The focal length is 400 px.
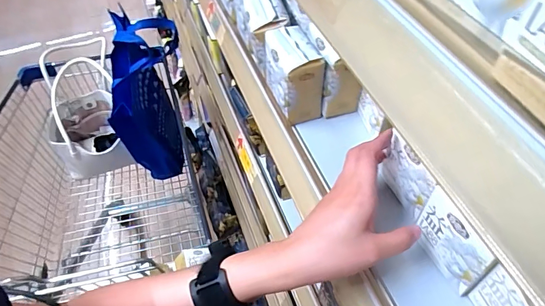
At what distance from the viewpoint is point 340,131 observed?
0.50 m

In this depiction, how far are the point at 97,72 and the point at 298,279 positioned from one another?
101.5cm

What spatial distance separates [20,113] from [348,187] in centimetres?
100.0

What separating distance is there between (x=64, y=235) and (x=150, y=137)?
396 mm

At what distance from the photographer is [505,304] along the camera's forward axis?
0.31 meters

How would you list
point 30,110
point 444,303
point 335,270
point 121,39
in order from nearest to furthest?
point 335,270 → point 444,303 → point 121,39 → point 30,110

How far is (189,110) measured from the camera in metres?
1.80

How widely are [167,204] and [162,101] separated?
318 mm

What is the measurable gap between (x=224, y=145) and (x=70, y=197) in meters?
0.49

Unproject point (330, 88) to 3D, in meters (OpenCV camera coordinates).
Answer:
(0.068, -0.075, 0.461)

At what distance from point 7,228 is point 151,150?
369mm

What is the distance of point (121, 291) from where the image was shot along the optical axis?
0.35 meters

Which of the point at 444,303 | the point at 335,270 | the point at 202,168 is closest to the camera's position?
the point at 335,270

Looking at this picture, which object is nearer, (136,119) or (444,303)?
(444,303)

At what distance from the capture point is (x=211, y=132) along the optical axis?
152.6cm

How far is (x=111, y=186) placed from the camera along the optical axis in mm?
1219

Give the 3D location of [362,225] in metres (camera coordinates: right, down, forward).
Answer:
(0.071, 0.057, 0.316)

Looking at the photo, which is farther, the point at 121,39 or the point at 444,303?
the point at 121,39

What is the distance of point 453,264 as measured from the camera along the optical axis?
34.0 cm

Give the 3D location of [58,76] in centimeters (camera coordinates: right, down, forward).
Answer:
(-59.5, -21.2, 110.5)

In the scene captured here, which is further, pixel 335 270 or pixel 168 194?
pixel 168 194

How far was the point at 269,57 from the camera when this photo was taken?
1.527 feet

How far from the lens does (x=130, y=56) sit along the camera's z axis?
0.97m
